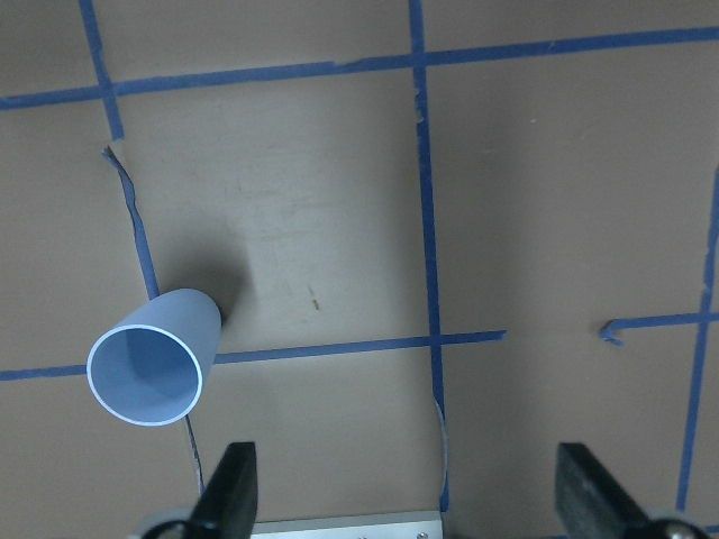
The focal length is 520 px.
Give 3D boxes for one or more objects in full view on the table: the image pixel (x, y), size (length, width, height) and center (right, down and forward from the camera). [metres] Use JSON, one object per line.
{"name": "light blue cup", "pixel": [152, 368], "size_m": [0.079, 0.078, 0.103], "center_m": [-0.150, 0.060, 0.415]}

